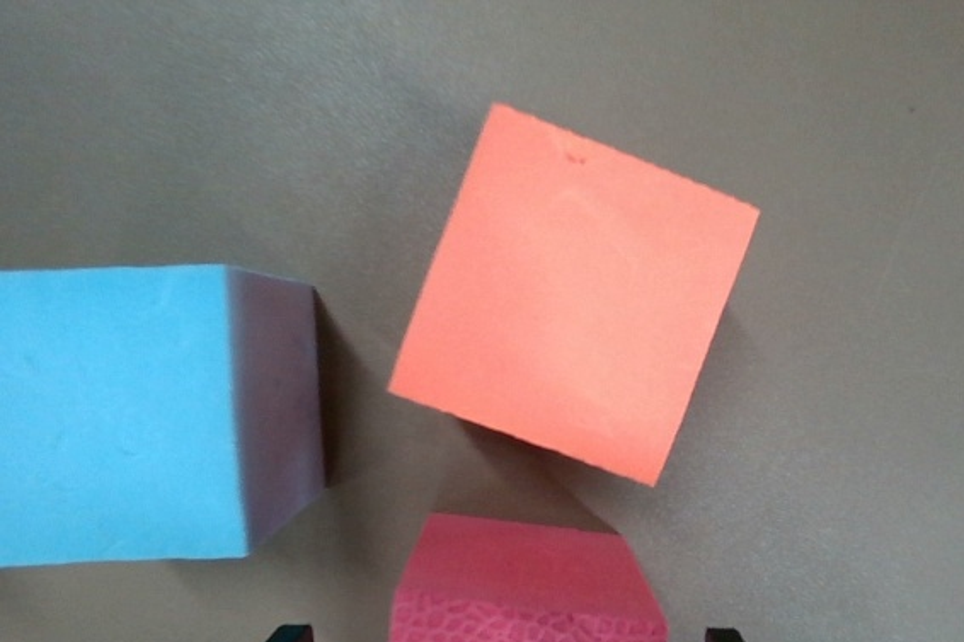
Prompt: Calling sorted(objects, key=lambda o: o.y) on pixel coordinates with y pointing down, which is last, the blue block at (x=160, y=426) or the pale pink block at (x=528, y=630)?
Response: The pale pink block.

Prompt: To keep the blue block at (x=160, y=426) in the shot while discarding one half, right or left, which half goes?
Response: Right.

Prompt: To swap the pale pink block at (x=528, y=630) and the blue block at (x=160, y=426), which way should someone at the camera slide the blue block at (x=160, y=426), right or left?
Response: Right.

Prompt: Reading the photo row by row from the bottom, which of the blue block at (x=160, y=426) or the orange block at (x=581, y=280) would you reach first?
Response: The blue block.

